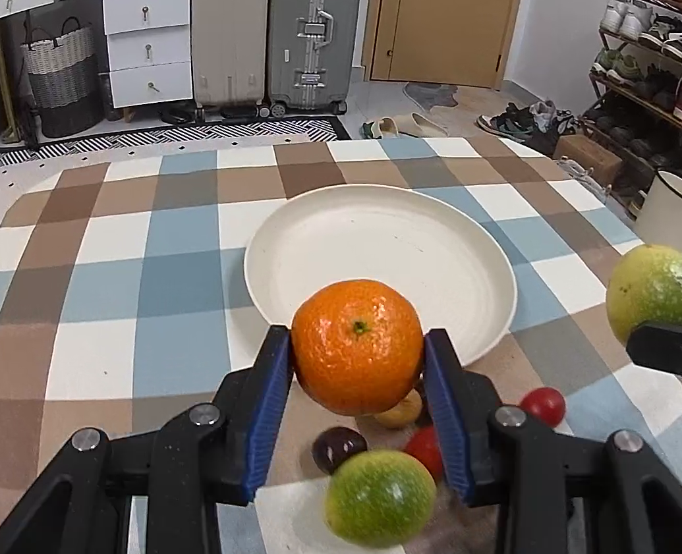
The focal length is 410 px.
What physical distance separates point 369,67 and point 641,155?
186.0 cm

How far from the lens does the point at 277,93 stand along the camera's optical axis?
1.70 meters

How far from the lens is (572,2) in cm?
194.6

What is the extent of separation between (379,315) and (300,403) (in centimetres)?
18.6

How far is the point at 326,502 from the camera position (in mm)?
188

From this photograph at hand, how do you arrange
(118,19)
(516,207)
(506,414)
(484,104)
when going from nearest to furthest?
(506,414), (516,207), (118,19), (484,104)

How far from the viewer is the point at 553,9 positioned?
2167 millimetres

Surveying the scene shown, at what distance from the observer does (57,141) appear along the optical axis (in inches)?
59.19

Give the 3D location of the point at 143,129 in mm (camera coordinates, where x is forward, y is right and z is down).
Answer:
(1615, -917, -653)

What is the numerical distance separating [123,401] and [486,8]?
3182 millimetres

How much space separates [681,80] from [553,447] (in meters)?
1.94

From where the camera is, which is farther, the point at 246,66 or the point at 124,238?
the point at 246,66

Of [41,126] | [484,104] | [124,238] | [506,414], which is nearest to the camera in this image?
[506,414]

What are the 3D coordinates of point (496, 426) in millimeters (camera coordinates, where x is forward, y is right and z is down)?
(72, 30, 30)

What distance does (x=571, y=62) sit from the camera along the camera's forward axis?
217.1 centimetres

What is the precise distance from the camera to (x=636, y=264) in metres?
0.12

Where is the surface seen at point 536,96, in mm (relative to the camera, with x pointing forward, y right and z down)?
(2621, 1502, -1356)

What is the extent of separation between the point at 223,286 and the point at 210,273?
0.02 meters

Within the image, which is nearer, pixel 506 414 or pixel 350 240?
pixel 506 414

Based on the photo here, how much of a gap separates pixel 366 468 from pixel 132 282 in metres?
0.26

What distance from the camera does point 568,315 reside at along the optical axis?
34.1cm

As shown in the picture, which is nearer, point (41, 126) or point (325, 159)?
point (325, 159)

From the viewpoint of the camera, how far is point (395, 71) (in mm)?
2591
